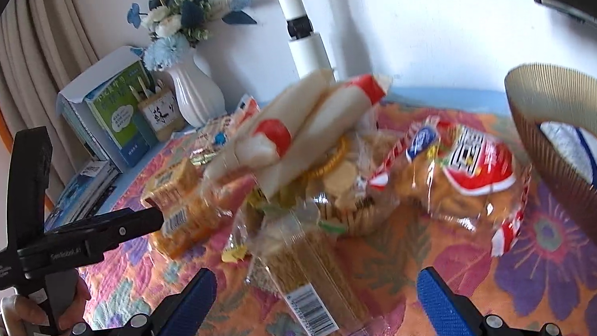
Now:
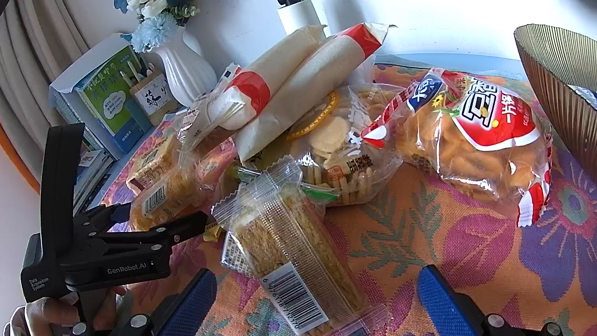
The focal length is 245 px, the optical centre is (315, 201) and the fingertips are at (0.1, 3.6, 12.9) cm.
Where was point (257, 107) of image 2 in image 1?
[280, 151]
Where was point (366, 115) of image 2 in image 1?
[371, 161]
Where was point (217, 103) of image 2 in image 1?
[246, 146]
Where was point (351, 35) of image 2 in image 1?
[360, 85]
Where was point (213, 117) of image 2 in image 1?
[242, 158]
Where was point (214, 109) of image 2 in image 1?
[243, 150]
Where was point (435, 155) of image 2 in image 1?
[426, 197]
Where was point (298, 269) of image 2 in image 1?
[316, 289]
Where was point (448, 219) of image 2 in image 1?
[436, 248]
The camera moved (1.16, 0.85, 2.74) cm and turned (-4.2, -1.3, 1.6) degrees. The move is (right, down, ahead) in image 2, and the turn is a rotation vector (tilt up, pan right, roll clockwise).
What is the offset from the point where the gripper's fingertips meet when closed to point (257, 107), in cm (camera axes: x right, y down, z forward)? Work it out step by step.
Match in image 1: (280, 151)
Lens distortion: too large to triangulate
Depth ≈ 12.0 cm
Right of the camera ≈ -3.0 cm
Down from the camera ≈ -5.0 cm
From the fingertips = (right, down, depth) − fingertips = (-3.0, -5.0, 12.0) − (0.1, 3.6, 12.9) = (-3.1, -8.6, -0.9) cm
Would closing now pinch that exact spot? no
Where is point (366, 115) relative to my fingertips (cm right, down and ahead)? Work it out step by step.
Match in image 1: (371, 161)
Lens distortion: too large to triangulate
Depth ≈ 13.2 cm
Right of the camera ≈ 2.9 cm
Down from the camera ≈ -4.9 cm
From the fingertips = (right, down, depth) − fingertips = (2.9, -4.9, 13.2) − (0.1, 3.6, 12.9) = (2.8, -8.5, 0.3) cm
Would closing now pinch that exact spot? no
